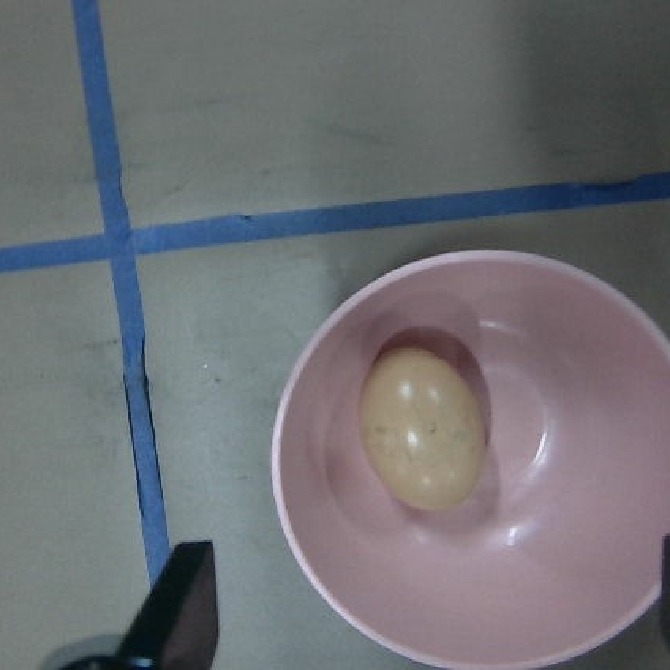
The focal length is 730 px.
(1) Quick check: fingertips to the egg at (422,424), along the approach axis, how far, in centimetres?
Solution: 8.4
